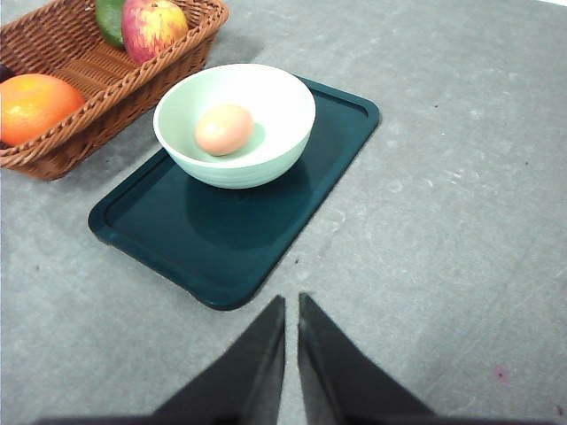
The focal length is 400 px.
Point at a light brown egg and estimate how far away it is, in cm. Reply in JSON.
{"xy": [223, 129], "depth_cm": 35.5}
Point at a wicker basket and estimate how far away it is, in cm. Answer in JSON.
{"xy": [89, 83], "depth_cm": 45.9}
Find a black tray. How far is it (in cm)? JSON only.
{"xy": [213, 240], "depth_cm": 32.8}
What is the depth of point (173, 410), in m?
0.068
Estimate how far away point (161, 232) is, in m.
0.334
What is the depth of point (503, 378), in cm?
26.3
